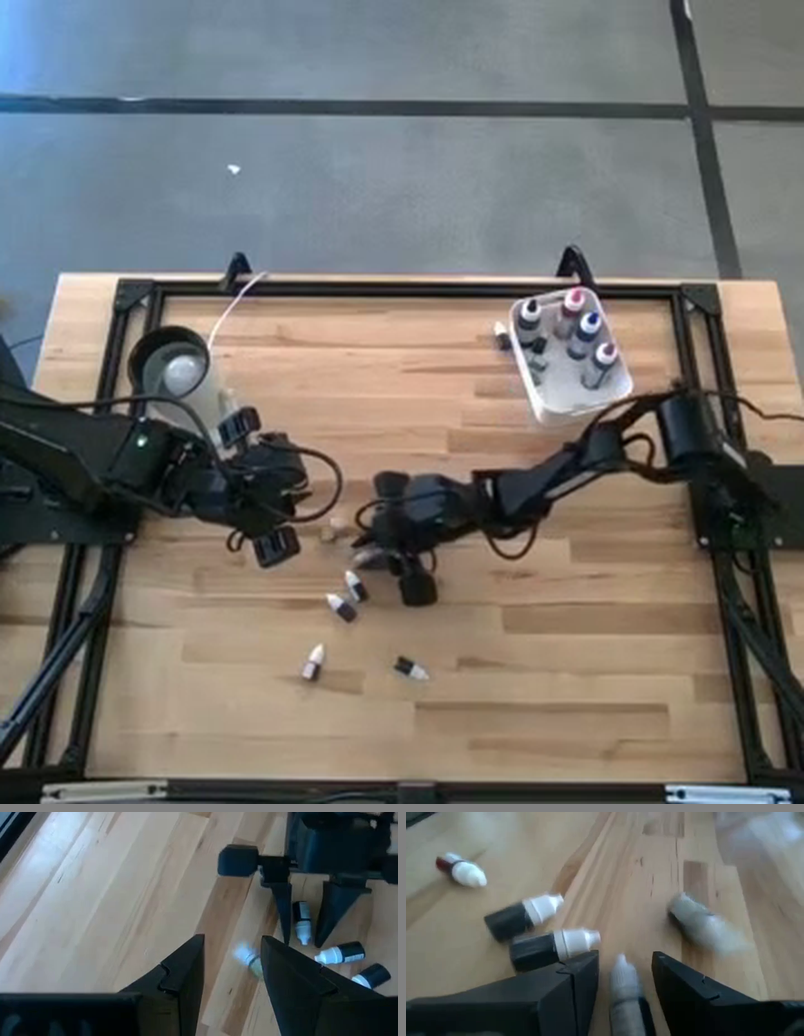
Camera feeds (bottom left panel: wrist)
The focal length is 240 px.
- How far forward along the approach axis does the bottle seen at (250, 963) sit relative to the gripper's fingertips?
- 13.5 cm
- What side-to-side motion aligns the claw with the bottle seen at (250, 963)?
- Right: 2.9 cm
